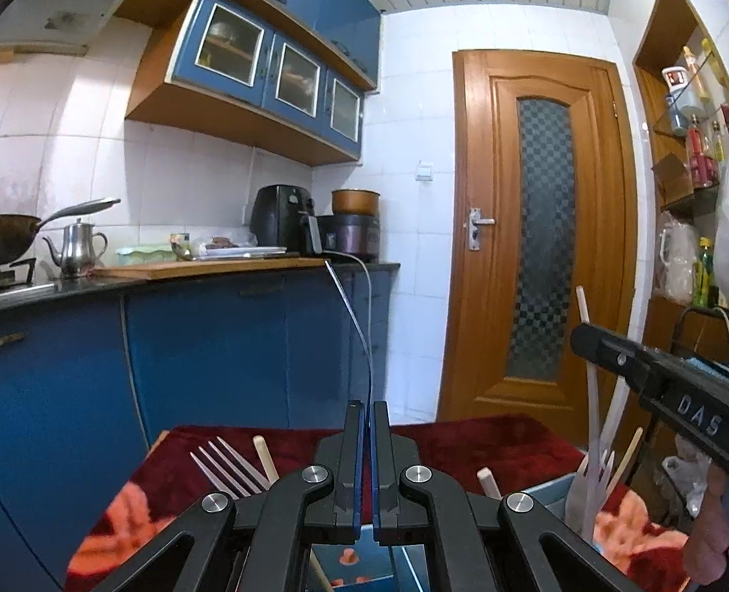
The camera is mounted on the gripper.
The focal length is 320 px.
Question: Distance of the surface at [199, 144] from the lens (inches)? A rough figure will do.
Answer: 41 inches

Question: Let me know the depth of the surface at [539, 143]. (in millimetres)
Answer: 1153 millimetres

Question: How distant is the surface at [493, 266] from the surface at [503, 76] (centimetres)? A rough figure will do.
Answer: 93 centimetres

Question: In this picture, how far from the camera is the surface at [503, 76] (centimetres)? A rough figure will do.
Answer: 115 centimetres

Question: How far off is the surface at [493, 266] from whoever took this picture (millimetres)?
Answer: 1280 millimetres

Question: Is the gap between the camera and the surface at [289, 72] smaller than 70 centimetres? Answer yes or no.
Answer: no

